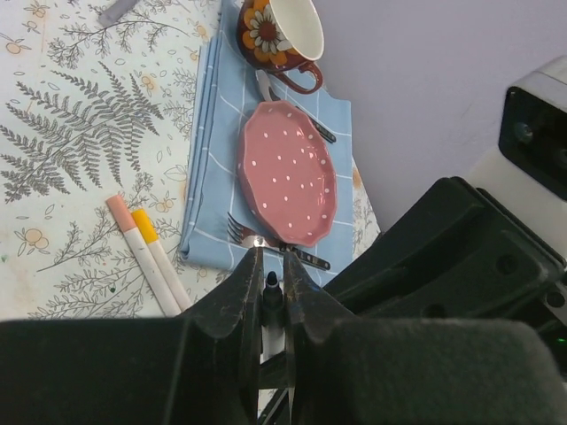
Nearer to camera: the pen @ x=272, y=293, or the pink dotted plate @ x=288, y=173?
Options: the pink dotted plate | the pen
the pen
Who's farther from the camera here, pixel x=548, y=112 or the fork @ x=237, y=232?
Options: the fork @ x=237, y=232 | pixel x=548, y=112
the fork @ x=237, y=232
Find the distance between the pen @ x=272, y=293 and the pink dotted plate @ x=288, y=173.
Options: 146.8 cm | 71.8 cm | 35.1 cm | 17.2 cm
35.1 cm
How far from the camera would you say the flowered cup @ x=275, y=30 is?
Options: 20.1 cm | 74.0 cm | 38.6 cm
38.6 cm
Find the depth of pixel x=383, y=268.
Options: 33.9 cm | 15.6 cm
15.6 cm
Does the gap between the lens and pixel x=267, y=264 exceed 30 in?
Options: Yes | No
No
